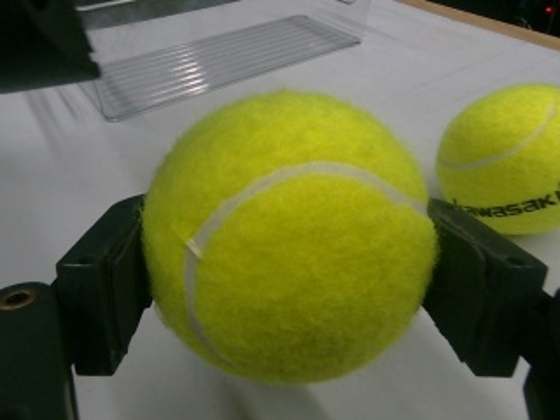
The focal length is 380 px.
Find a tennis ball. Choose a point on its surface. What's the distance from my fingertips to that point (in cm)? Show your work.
Where the fingertips would meet: at (279, 232), depth ≈ 11.2 cm
Tennis ball: at (527, 165), depth ≈ 14.4 cm
Ahead = object depth − fingertip depth = 14.4 − 11.2 = 3.2 cm
Right of the fingertips ≈ 9.7 cm
Down from the fingertips ≈ -2.3 cm
Total distance = √(ahead² + right² + down²) = √(3.2² + 9.7² + (-2.3)²) = 10.5 cm
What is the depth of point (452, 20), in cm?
40.4
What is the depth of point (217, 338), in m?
0.061
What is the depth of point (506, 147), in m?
0.147
